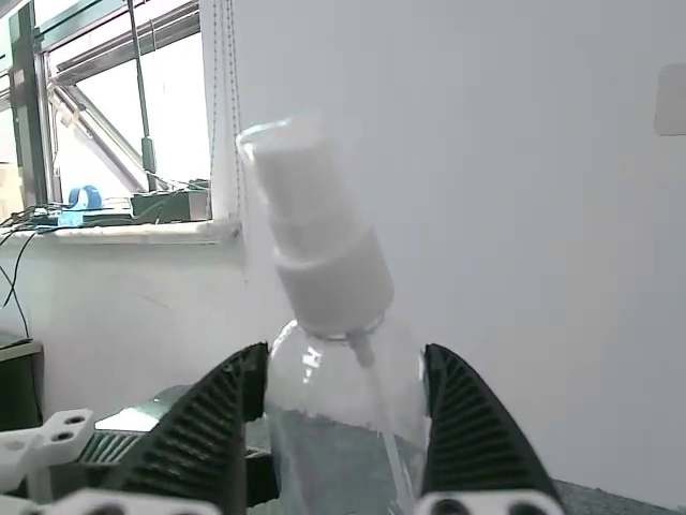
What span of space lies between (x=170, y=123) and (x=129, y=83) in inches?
7.09

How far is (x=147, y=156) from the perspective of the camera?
3.116 ft

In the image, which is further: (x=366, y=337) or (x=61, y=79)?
(x=61, y=79)

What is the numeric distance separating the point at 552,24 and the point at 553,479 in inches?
17.74

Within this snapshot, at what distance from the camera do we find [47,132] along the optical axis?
1.203m

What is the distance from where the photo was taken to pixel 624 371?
1.491 feet

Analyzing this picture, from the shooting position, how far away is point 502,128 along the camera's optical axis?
48.9 centimetres

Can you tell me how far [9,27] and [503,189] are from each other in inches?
52.74

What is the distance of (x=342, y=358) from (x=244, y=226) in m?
0.641

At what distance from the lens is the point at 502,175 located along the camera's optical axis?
49.5 centimetres

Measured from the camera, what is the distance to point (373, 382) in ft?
0.342

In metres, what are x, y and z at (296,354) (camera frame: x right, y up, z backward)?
(-0.013, -0.021, -0.107)

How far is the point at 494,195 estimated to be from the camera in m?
0.501

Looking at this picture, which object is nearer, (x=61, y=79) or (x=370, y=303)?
(x=370, y=303)

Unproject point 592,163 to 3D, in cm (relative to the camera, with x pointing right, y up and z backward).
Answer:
(22.1, 8.7, -44.7)

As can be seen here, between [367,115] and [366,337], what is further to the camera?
[367,115]

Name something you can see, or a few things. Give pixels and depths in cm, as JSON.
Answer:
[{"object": "bottle", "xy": [344, 417], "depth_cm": 10.4}]

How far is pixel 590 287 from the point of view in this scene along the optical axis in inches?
18.18
